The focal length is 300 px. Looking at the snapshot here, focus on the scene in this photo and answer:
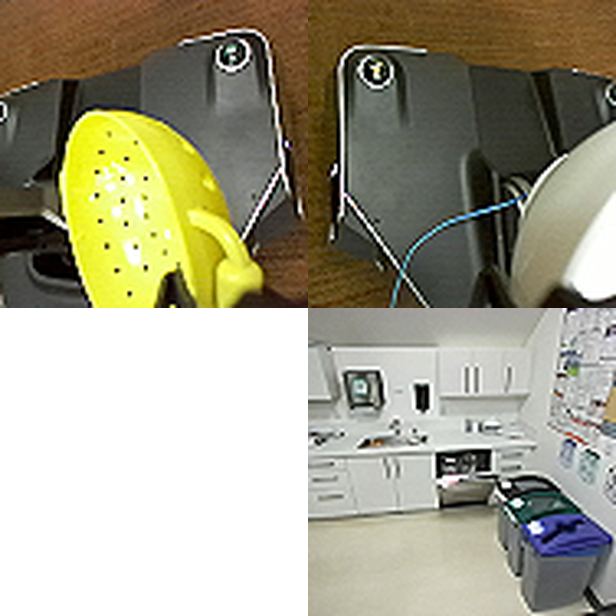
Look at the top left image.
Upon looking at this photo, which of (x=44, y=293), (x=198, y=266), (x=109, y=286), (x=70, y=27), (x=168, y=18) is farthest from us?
(x=70, y=27)

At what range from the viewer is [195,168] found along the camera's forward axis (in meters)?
0.143

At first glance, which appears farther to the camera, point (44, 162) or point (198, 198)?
point (44, 162)

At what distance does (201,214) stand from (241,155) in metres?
0.335

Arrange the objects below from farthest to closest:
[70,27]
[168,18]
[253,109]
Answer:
[70,27]
[168,18]
[253,109]

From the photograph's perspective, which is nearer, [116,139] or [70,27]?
[116,139]

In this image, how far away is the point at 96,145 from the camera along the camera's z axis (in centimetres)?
20.3

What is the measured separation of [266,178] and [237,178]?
0.041 m

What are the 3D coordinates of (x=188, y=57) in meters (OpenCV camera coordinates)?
(0.060, -0.169, 0.514)

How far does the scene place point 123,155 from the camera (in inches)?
8.08

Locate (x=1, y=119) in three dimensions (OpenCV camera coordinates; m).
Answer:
(-0.346, -0.079, 0.689)

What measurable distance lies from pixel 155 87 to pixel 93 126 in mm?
357

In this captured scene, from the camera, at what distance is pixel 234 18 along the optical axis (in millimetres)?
683

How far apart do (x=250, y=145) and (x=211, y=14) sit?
1.478 ft

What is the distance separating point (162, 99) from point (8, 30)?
864 millimetres

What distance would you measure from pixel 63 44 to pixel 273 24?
25.93 inches

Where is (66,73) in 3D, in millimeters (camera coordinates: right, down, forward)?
(-261, -243, 905)

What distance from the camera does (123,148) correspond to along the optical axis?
203 millimetres

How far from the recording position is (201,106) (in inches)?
18.98

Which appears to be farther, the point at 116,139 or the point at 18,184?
the point at 18,184

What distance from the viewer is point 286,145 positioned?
1.407 feet

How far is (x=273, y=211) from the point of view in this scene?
41.4 cm

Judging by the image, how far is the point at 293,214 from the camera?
462mm
